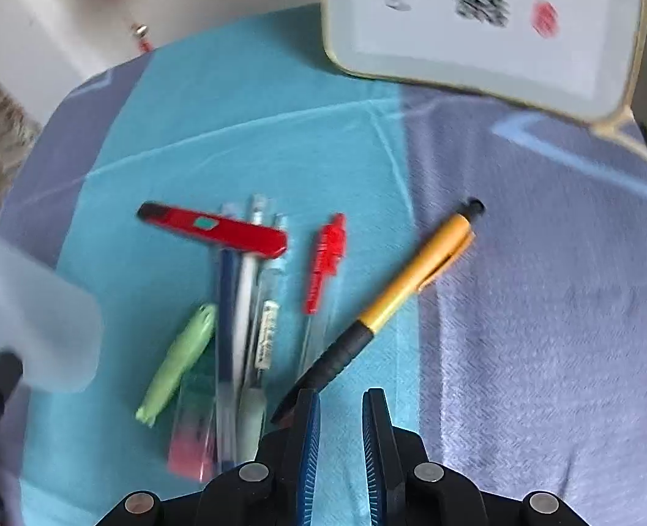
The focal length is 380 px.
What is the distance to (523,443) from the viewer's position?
0.389 ft

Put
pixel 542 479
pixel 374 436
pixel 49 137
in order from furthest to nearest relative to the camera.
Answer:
1. pixel 49 137
2. pixel 542 479
3. pixel 374 436

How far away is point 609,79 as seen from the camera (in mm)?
151

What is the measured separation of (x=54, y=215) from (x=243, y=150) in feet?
0.599

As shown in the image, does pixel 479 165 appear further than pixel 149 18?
No

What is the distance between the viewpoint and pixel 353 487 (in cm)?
12.7

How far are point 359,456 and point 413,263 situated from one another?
82mm

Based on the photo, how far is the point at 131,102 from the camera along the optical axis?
0.305 meters

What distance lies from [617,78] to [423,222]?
0.151 m

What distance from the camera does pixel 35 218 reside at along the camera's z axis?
0.885 feet

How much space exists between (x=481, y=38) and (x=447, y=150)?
0.077 m

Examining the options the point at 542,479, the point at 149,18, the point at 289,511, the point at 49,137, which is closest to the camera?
the point at 289,511

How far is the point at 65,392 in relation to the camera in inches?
7.05

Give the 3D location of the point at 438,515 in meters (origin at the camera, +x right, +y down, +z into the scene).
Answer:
(0.023, 0.050, 0.060)

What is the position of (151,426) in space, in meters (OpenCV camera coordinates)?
(-0.085, 0.077, 0.158)

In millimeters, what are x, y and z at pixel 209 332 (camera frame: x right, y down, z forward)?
(-53, 31, 166)

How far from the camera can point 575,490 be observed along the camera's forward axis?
10.3 cm

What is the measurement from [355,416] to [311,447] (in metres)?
0.052

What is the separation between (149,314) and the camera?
0.187 meters

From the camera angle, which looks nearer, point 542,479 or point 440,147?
point 542,479

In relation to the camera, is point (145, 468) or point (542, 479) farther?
point (145, 468)

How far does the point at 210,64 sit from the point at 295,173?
180mm

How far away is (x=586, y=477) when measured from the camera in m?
0.104
